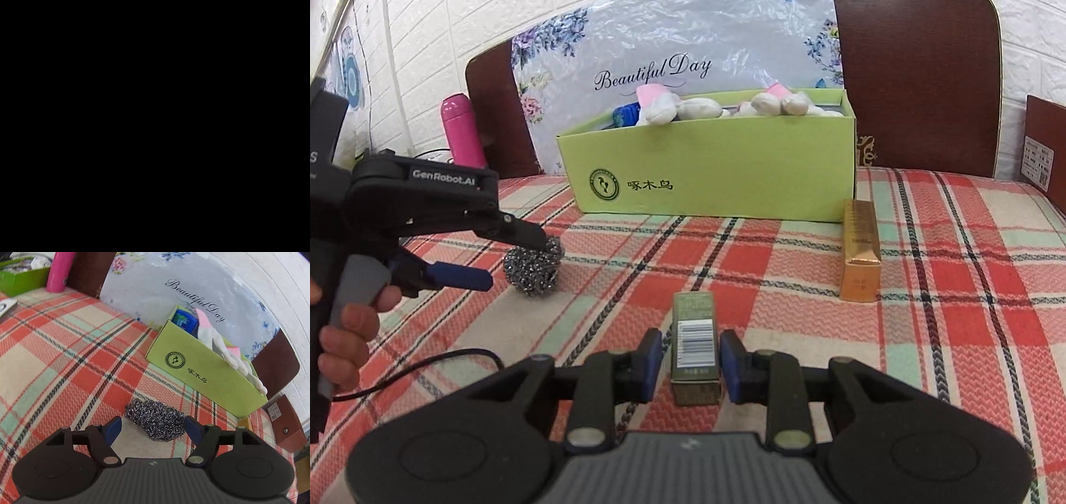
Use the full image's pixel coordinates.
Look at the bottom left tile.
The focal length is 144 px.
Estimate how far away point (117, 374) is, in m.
0.209
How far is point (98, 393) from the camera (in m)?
0.177
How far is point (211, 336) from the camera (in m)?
0.253
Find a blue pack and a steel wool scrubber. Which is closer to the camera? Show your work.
Blue pack: pixel (185, 321), depth ~ 27.0 cm
Steel wool scrubber: pixel (155, 419), depth ~ 16.0 cm
Comparison: 16.0 < 27.0
Answer: steel wool scrubber
